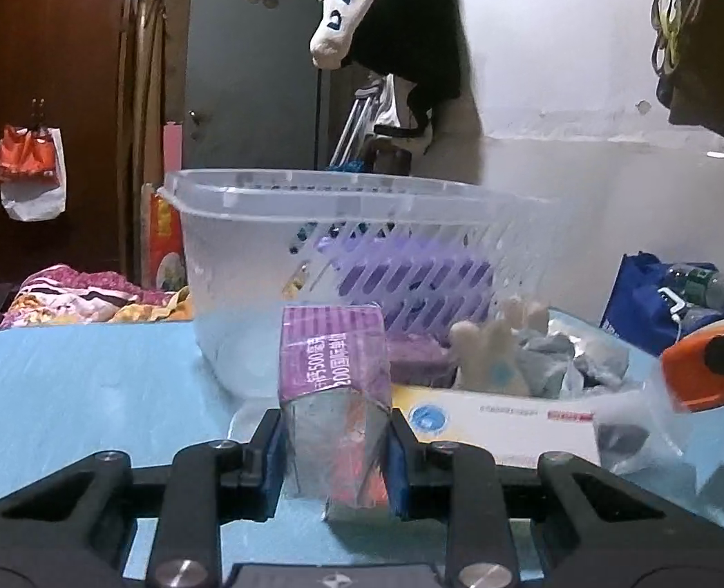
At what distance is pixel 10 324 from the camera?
0.930 meters

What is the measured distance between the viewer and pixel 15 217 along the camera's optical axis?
1.985 m

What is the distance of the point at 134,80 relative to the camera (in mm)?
2360

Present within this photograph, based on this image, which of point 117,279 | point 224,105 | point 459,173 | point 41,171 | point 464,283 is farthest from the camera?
point 224,105

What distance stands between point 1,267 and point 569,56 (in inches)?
98.60

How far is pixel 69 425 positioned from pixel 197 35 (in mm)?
2704

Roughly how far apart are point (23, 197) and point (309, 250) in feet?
7.690

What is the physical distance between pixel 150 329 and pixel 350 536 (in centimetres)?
27.4

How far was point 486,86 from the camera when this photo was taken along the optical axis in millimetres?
1364

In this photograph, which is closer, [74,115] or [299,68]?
[74,115]

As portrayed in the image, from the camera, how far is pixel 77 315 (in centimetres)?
106.9

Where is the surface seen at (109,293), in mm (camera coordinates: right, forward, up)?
(-631, 1182, 4)

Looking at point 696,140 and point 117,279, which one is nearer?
point 696,140

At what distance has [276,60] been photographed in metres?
2.636

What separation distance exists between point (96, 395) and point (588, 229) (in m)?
1.042

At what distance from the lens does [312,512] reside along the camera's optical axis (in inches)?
8.51

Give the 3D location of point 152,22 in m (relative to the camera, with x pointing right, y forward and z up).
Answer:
(-1.133, 2.389, 1.512)

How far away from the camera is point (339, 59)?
4.279 feet

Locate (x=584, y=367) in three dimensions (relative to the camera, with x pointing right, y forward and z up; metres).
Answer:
(0.143, 0.307, -0.047)

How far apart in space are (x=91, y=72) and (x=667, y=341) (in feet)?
7.998

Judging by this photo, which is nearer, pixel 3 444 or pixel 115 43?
pixel 3 444

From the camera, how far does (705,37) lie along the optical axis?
0.488m

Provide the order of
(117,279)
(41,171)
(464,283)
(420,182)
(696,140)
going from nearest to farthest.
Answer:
(464,283)
(420,182)
(696,140)
(117,279)
(41,171)
